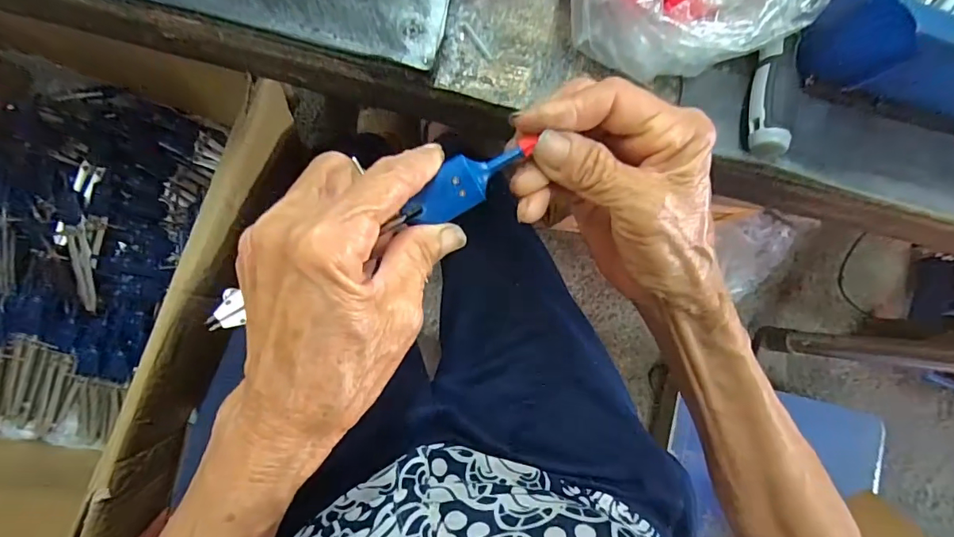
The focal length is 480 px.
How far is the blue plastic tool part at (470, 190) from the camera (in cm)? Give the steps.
Endpoints: (403, 221), (525, 153)
Real size ≈ 5.8 cm
Size in pixels = √((525 − 403)² + (221 − 153)²) = 140 px
Depth = focal length × real size ÷ size in pixels = 480 × 5.8 ÷ 140 = 19.9 cm
